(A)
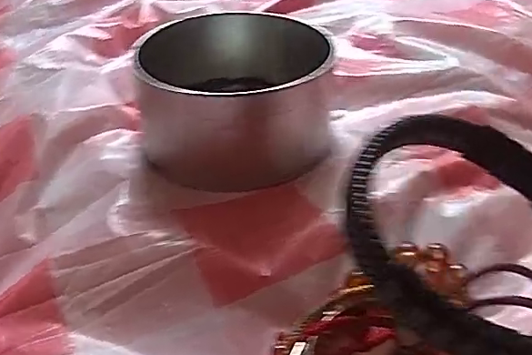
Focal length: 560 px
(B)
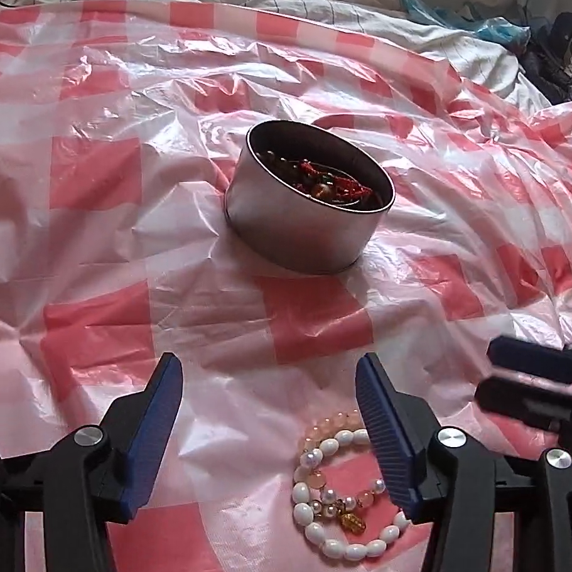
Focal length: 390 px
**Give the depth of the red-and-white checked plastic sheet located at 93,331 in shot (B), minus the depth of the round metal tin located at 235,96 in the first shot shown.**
-6.7 cm

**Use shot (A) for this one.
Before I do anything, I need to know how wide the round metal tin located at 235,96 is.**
8.6 cm

